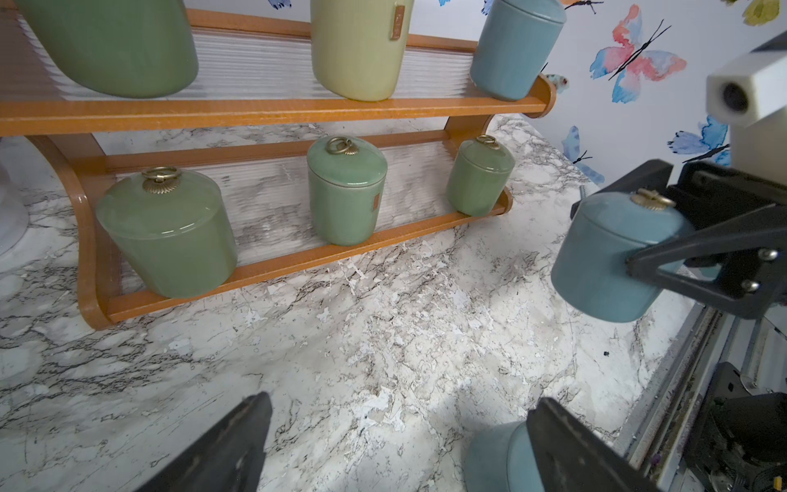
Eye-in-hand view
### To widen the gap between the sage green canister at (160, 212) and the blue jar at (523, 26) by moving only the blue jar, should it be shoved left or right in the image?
right

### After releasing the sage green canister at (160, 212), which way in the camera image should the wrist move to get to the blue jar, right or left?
right

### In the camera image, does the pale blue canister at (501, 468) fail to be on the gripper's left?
yes

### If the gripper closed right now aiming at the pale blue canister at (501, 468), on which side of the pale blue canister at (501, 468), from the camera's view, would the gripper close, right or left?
left

